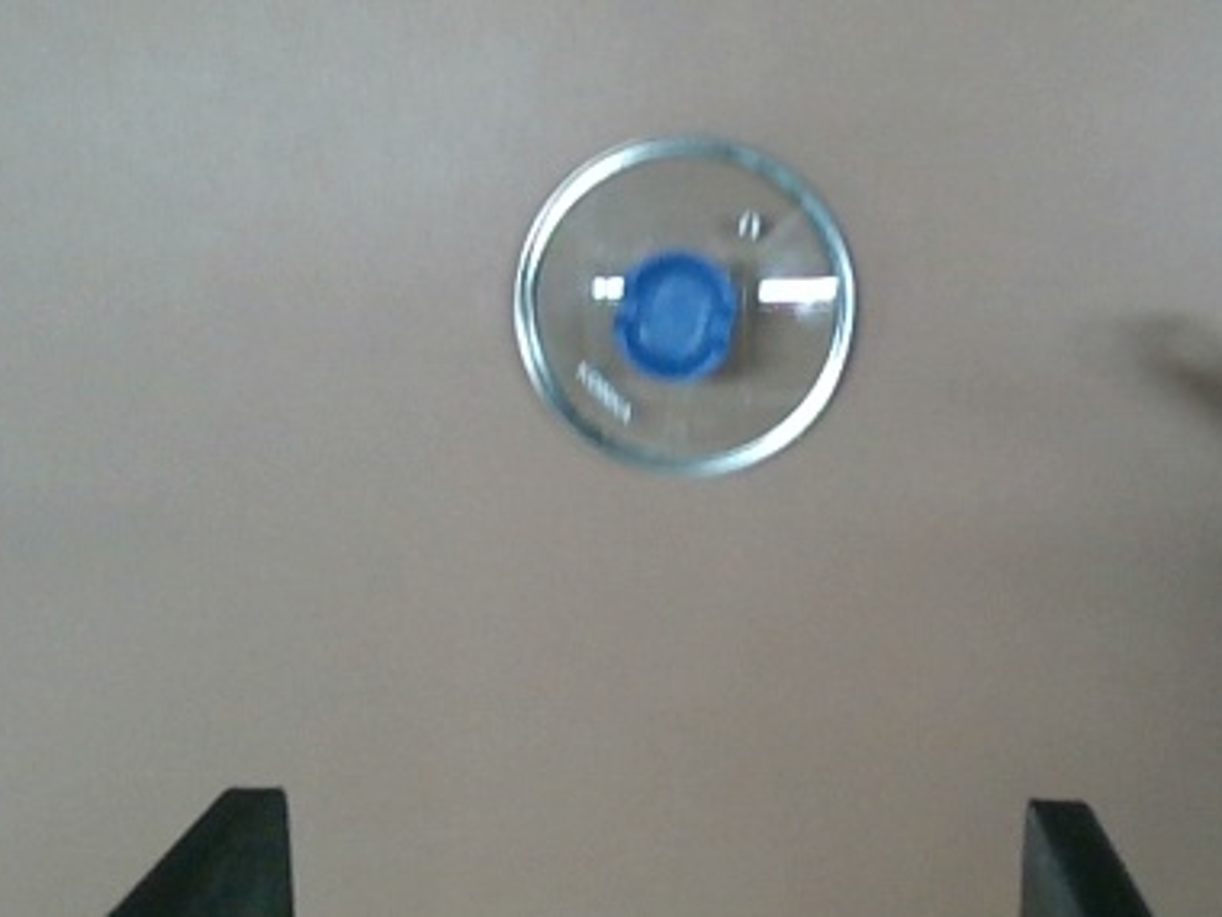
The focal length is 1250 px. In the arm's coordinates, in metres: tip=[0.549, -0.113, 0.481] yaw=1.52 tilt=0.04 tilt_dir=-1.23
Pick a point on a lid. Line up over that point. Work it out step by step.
Lid: pixel (689, 307)
Where the gripper would land: (751, 423)
Gap right in the picture ≈ -0.026 m
Gap up in the picture ≈ 0.063 m
Picture right, in the arm's axes = (cos(yaw), sin(yaw)) = (cos(1.52), sin(1.52)) = (0.051, 0.999)
Picture up, in the arm's axes = (-sin(yaw), cos(yaw)) = (-0.999, 0.051)
Move = gap right × picture right + gap up × picture up = -0.026 × (0.051, 0.999) + 0.063 × (-0.999, 0.051) = (-0.064, -0.023) m
Goal = tip + move = (0.549, -0.113) + (-0.064, -0.023) = (0.485, -0.136) m
Length of the move = √((-0.064)² + (-0.023)²) = 0.068 m
Already lined up (within 0.02 m)? 0.068 ≥ 0.02, so no
